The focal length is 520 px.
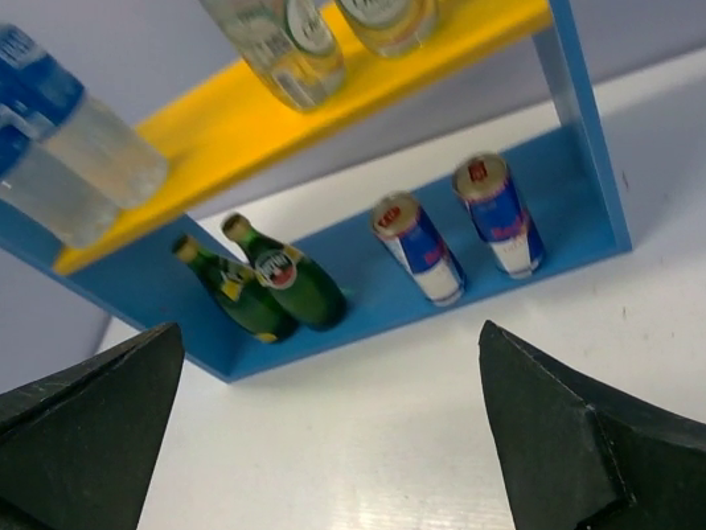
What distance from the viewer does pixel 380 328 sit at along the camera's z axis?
0.596 m

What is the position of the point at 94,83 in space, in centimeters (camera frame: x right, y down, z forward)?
(-38.1, -26.7, 75.8)

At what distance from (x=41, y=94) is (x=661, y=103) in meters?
0.615

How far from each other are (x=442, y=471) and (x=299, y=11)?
0.400 metres

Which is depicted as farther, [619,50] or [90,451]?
[619,50]

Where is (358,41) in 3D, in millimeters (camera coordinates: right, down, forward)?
(5, -181, 423)

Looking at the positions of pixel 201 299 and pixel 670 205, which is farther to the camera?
pixel 201 299

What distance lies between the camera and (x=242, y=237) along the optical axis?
53.2cm

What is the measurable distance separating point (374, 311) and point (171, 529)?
349mm

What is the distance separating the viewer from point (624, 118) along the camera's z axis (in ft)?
1.948

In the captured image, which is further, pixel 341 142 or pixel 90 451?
pixel 341 142

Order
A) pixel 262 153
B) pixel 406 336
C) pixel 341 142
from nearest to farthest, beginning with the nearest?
pixel 262 153, pixel 406 336, pixel 341 142

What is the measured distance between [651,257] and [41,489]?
527mm

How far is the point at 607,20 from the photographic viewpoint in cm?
59.2

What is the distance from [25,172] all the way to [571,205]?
52.5cm

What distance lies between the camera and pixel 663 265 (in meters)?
0.480

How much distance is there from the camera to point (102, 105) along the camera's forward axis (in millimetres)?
445

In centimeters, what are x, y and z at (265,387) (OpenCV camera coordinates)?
(-11.0, 15.4, 64.7)

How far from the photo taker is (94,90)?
76.5cm

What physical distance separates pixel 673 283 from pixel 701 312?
0.036 meters

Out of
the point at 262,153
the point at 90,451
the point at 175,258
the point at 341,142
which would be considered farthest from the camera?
the point at 341,142

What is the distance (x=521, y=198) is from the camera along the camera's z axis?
18.63 inches

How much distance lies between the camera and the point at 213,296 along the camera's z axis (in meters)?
0.602
